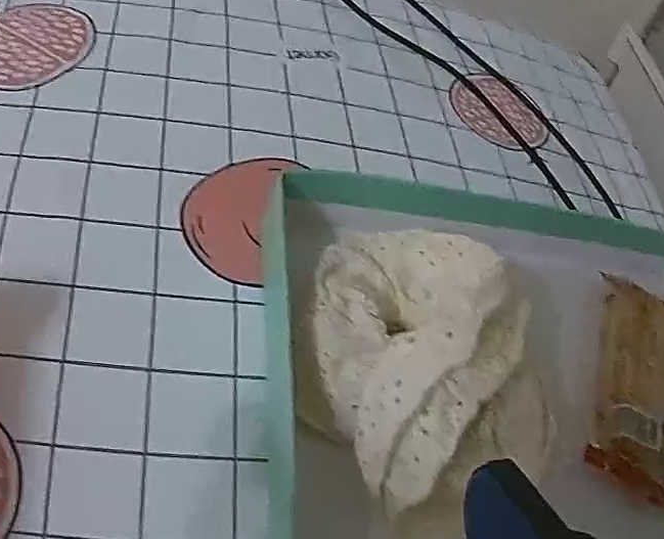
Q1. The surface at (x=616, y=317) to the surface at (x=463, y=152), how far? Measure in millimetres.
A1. approx 115mm

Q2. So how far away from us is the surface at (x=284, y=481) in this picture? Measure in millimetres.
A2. Looks like 173mm.

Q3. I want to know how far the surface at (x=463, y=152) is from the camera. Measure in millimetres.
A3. Maybe 321mm.

